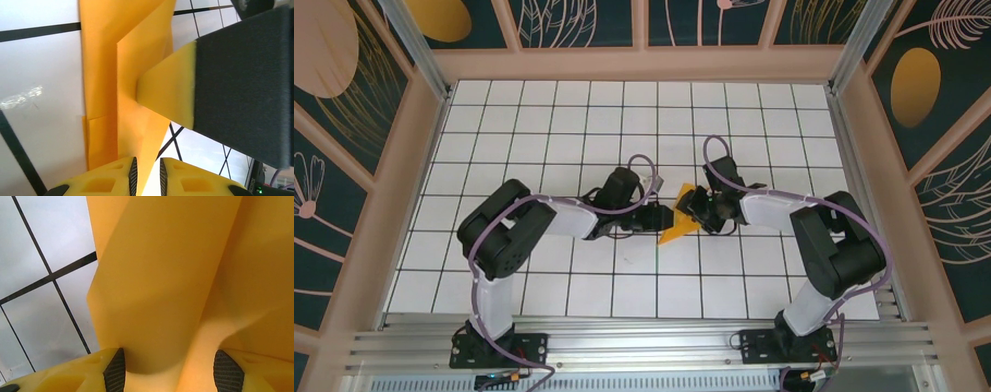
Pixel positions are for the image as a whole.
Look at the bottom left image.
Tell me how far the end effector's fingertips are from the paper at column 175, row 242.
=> Around 4.6 cm, I'd say.
